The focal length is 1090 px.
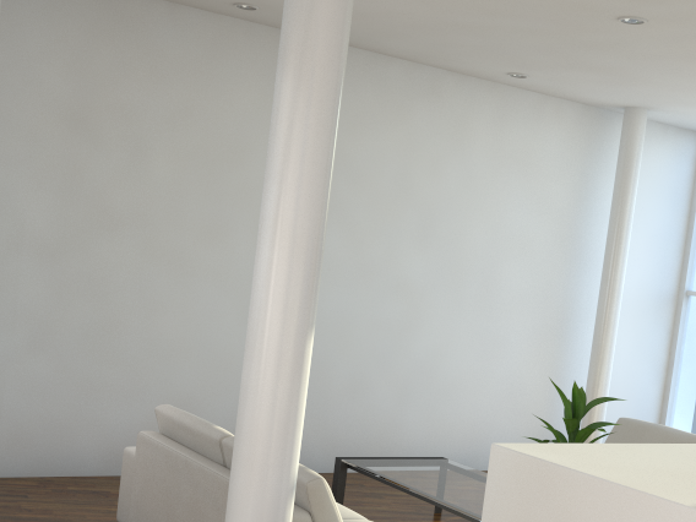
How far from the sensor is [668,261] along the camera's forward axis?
7649 mm

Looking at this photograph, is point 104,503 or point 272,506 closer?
point 272,506

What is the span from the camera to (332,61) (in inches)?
91.5

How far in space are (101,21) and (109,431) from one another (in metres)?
2.02

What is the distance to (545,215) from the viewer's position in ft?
22.9

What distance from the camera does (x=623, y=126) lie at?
7004mm

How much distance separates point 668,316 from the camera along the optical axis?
7.69m

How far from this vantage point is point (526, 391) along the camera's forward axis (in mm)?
7007

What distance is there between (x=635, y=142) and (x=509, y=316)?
1361mm

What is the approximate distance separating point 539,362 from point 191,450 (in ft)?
11.3

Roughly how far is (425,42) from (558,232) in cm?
189

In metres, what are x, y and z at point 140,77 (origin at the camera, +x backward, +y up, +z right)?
(-5.44, 0.90, -1.03)

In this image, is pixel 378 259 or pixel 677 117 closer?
pixel 378 259

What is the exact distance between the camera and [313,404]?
612 centimetres

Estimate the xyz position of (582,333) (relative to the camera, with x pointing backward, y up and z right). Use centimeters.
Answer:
(-725, -49, 157)

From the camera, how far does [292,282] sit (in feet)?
7.59

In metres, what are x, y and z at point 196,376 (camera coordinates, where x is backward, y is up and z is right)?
(-5.71, -0.61, -0.80)

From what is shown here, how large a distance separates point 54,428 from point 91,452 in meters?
0.24

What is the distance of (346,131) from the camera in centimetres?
611

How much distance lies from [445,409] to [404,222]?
1203 millimetres

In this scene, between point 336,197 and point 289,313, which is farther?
point 336,197

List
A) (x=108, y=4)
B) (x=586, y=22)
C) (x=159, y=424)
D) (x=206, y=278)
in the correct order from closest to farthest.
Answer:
(x=159, y=424), (x=586, y=22), (x=108, y=4), (x=206, y=278)

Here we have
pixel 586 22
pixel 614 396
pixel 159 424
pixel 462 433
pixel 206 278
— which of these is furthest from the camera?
pixel 614 396
